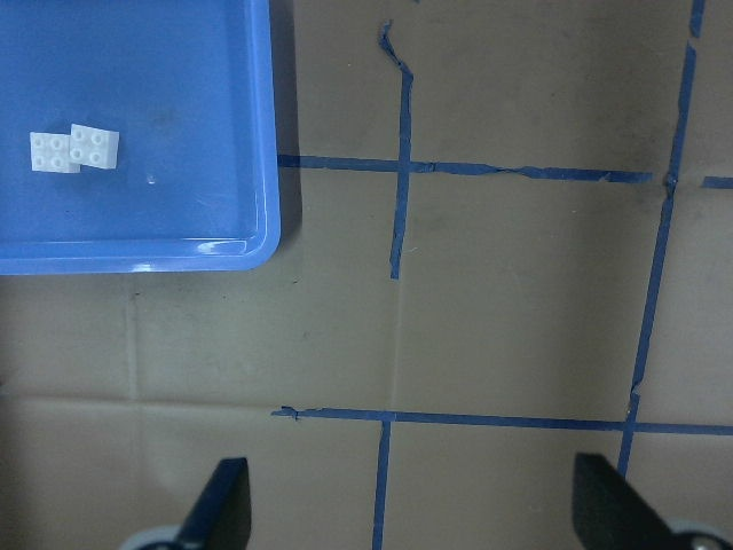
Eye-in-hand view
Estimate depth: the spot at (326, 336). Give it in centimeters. 50.2 cm
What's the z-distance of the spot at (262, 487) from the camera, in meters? 0.537 m
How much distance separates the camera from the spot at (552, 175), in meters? 0.469 m
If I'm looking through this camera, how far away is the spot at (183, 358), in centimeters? 50.8 cm
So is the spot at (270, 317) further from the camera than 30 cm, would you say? Yes
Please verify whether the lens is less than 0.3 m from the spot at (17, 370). No
